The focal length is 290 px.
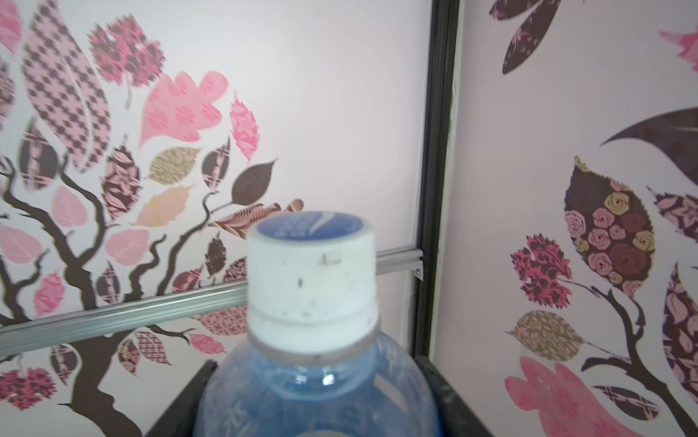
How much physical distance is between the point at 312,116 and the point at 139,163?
0.873ft

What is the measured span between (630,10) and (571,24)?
0.05m

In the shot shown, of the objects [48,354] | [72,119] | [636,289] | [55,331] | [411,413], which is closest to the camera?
[411,413]

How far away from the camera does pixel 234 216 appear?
0.47 meters

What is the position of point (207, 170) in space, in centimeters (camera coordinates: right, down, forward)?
(-22.1, -7.0, 42.9)

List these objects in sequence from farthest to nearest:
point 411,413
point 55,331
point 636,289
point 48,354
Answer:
point 48,354 → point 55,331 → point 636,289 → point 411,413

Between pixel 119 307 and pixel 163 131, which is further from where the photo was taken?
pixel 119 307

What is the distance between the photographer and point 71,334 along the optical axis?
15.87 inches

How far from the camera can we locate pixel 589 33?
0.32 m

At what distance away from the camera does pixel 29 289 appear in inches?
15.29

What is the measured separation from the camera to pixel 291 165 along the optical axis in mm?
474

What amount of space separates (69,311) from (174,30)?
0.43 m

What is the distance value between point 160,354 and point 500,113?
2.188 ft

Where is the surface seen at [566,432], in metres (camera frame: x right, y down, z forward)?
(0.266, 0.247, 0.406)

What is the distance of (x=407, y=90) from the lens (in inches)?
19.97

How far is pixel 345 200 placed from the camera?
53.1 cm

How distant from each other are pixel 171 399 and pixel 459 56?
771mm

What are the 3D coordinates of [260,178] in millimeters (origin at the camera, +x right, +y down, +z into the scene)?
(-146, -63, 463)

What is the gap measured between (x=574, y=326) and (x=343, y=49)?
1.497 feet

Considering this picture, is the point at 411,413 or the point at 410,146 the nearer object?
the point at 411,413

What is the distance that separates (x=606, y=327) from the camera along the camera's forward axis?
13.56 inches

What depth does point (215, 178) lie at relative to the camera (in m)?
0.44
